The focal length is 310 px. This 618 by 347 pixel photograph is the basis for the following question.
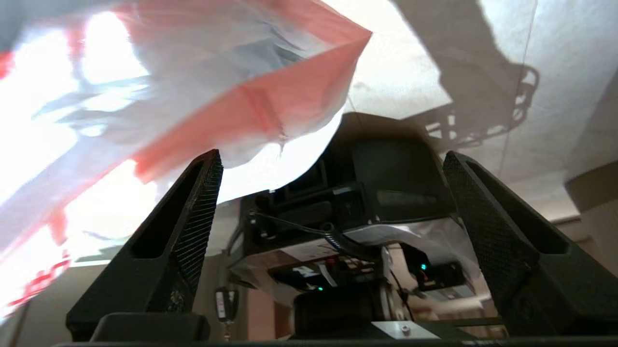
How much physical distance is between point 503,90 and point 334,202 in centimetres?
40.4

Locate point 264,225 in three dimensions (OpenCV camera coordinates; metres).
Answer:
(-0.070, 0.084, 0.499)

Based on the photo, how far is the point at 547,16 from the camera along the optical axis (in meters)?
0.471

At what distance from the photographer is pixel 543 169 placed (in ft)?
2.882

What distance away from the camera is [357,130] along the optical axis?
66.1cm

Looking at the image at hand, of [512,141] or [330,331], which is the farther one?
[512,141]

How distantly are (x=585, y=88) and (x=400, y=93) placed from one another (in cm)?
37.6

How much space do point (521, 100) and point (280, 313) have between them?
3.630 ft

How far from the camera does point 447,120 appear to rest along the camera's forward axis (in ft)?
2.168

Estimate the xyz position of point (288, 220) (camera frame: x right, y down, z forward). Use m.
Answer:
(-0.032, 0.076, 0.505)

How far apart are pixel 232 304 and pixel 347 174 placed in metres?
0.309

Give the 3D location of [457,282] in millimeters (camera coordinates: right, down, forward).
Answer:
(327, 241, 681)

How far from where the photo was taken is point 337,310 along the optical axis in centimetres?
51.3

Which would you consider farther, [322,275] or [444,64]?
[322,275]

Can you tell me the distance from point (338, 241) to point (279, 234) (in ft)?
0.358

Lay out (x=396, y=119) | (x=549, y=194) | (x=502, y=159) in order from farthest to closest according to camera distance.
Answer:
(x=549, y=194) > (x=502, y=159) > (x=396, y=119)

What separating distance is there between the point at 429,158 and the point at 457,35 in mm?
244

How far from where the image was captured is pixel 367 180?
50.4 centimetres

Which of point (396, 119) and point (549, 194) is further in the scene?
point (549, 194)

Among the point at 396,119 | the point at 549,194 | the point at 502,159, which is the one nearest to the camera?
the point at 396,119

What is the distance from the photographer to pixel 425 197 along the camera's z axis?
526 mm

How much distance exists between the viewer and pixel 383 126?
65.8cm

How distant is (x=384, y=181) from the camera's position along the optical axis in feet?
1.694
